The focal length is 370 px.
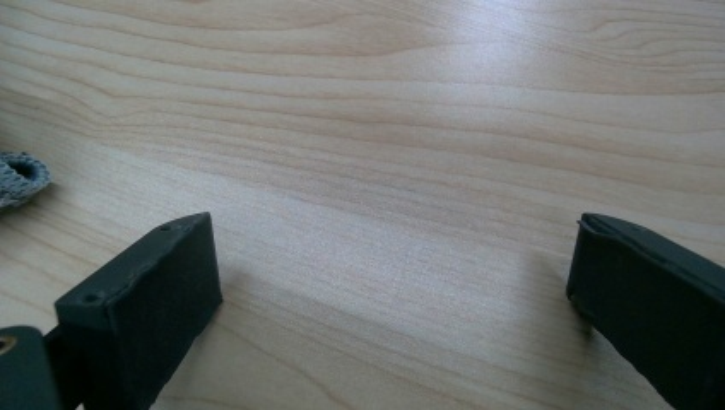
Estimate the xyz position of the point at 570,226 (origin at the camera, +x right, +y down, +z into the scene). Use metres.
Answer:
(0.060, 0.006, 0.106)

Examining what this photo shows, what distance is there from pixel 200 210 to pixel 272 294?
34 mm

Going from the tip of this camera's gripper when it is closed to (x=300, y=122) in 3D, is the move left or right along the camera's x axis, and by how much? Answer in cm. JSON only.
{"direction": "left", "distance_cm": 2.9}

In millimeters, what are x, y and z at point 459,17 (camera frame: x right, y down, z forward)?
(39, -74, 147)

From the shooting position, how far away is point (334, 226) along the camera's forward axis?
106 mm

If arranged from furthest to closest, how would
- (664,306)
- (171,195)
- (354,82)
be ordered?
1. (354,82)
2. (171,195)
3. (664,306)

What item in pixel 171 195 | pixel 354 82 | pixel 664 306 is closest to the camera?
pixel 664 306

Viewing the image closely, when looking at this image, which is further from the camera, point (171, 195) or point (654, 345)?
point (171, 195)

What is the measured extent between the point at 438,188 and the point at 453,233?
1.5 centimetres

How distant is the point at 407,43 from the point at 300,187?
7.2cm

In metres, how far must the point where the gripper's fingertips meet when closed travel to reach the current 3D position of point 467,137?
0.039

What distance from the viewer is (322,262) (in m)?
0.101

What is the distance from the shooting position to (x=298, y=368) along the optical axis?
88 mm

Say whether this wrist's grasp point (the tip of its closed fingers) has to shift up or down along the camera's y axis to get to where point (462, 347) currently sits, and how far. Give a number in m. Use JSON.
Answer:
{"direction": "down", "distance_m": 0.028}

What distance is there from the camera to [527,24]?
0.145 meters

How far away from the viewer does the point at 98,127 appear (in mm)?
122

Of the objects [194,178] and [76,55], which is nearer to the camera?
[194,178]

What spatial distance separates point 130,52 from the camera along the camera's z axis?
0.453 ft

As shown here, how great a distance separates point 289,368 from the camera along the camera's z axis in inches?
3.48

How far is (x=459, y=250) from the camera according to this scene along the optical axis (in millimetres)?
102

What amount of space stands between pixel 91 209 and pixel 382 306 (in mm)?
89

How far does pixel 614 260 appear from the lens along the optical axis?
7.2 centimetres

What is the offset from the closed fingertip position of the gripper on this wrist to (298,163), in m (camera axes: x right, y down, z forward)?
(-0.028, -0.019, 0.003)

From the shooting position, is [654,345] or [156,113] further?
[156,113]

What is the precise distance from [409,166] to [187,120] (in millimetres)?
75

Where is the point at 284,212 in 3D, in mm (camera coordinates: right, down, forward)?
(-22, 2, 107)
